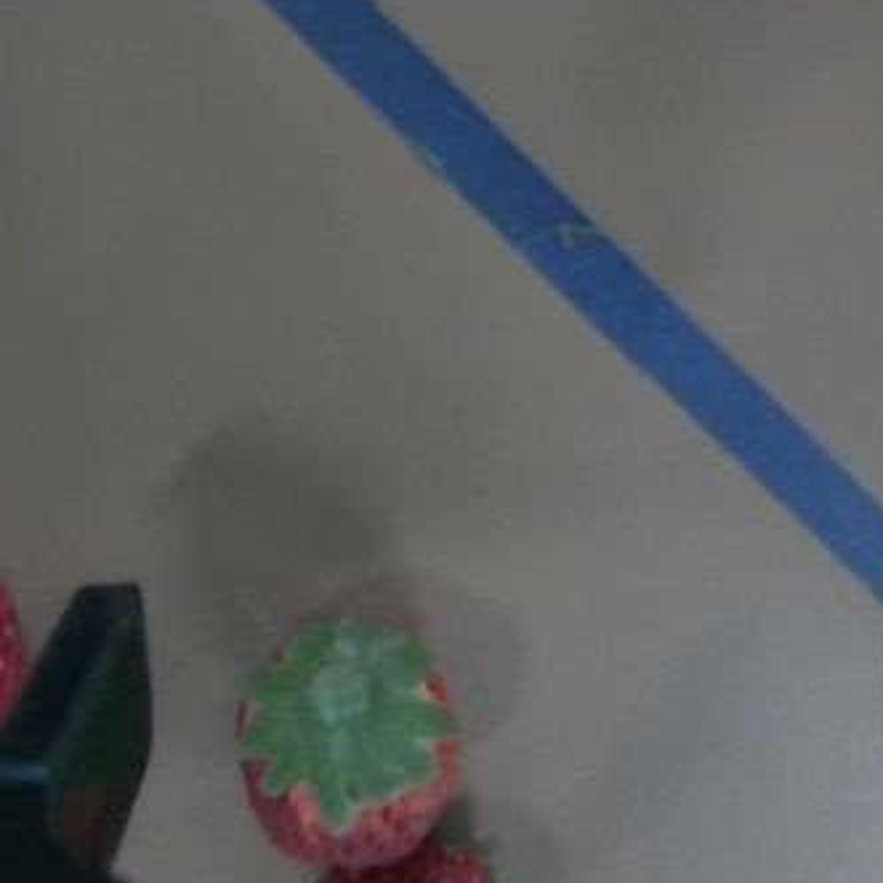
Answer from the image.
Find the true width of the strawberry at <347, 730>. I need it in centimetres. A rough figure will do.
3 cm.

